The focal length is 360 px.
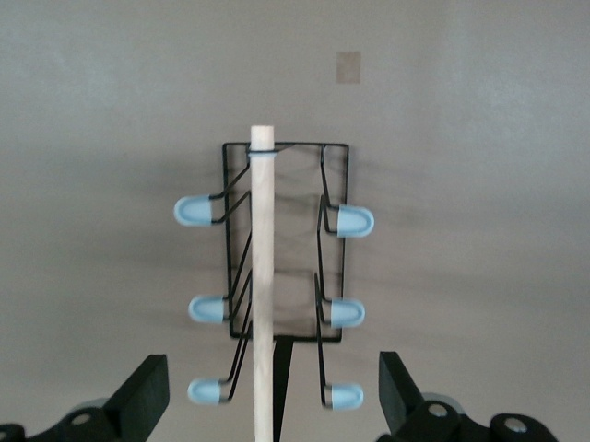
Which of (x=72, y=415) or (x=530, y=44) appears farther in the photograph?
(x=530, y=44)

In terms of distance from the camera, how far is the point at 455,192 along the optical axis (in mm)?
376

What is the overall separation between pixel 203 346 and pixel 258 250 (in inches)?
10.64

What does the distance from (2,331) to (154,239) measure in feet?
0.801

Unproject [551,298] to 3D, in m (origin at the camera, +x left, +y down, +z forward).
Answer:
(-0.285, 0.083, 0.397)

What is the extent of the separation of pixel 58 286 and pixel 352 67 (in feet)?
1.386

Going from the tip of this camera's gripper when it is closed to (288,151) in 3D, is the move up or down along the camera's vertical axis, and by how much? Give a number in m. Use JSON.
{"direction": "up", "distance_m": 0.139}

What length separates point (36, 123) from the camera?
1.257ft

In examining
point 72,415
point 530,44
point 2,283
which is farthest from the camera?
point 2,283

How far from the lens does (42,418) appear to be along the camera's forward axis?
480 millimetres

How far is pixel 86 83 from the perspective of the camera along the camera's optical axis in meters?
0.370

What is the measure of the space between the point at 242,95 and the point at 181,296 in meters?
0.241

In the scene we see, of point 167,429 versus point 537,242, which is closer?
point 537,242

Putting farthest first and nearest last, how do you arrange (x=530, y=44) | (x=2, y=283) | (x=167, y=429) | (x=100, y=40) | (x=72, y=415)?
(x=167, y=429)
(x=2, y=283)
(x=100, y=40)
(x=530, y=44)
(x=72, y=415)

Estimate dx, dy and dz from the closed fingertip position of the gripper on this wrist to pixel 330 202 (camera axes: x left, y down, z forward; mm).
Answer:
(-45, -87, 221)

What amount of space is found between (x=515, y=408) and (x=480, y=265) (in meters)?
0.195

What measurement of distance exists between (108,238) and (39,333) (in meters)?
0.166

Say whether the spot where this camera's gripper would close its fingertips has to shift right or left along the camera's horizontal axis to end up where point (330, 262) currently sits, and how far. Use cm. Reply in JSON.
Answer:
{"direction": "right", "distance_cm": 4.7}

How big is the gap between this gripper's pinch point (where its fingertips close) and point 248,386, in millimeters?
323

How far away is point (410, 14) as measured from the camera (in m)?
0.337

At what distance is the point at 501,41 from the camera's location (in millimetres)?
338

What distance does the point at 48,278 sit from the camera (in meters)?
0.428

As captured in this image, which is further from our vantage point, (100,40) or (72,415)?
(100,40)

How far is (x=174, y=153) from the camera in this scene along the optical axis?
383mm

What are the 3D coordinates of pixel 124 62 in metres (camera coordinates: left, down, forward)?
(0.177, -0.167, 0.363)

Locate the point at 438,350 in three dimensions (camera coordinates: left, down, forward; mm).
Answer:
(-166, 149, 421)

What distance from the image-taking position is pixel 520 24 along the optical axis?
33.4 cm
